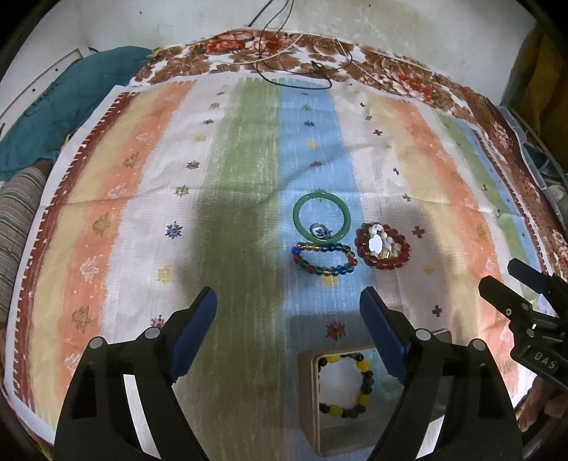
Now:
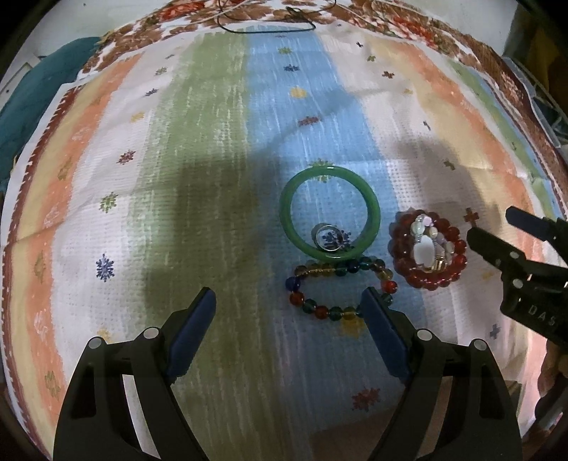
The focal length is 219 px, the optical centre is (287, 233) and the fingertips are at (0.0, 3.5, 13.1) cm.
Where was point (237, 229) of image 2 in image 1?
[268, 219]
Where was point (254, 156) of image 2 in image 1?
[280, 181]
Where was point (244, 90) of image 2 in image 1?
[277, 137]
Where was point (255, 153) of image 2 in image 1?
[281, 180]
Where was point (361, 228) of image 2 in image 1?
[339, 228]
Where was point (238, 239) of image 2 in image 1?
[268, 225]
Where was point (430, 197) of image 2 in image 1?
[387, 216]
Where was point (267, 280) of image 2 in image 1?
[282, 248]
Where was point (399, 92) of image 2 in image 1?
[381, 147]
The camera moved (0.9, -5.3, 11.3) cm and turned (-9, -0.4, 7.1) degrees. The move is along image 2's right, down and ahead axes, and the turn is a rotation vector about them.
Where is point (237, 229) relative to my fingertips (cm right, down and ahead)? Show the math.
In image 1: (268, 219)
Lens distortion: small
Without the rotation = (268, 219) rotated by (9, 0.4, -7.1) degrees = (265, 186)
Parallax in y = 186 - 229 = -43 px
Pixels from centre = 186 - 233 = -47 px
Depth = (focal length × move down - pixels from centre × move ahead) / parallax = (219 × (-5.3) - (-47) × 11.3) / (-43) = (-1160.7 - (-531.1)) / (-43) = -629.6 / (-43) = 14.6 cm
Right of the camera = (x - centre x) × depth / focal length = (237 - 287) × 14.6 / 219 = -3.3 cm
Down from the camera = (y - centre y) × depth / focal length = (229 - 233) × 14.6 / 219 = -0.3 cm
From the fingertips = (right, down, depth) - fingertips = (-3.3, -0.3, 14.6) - (0.0, 3.5, 13.1) = (-3.3, -3.8, 1.5) cm
If I closed now, would that point be between the fingertips? no
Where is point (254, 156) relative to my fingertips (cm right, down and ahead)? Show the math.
In image 1: (280, 181)
Lens distortion: too large to triangulate
Depth by eye ≈ 17.0 cm
Right of the camera ≈ -2.7 cm
Down from the camera ≈ -6.3 cm
From the fingertips = (right, down, depth) - fingertips = (-2.7, -6.3, 17.0) - (0.0, 3.5, 13.1) = (-2.7, -9.8, 3.9) cm
If I closed now, would that point be between the fingertips? no
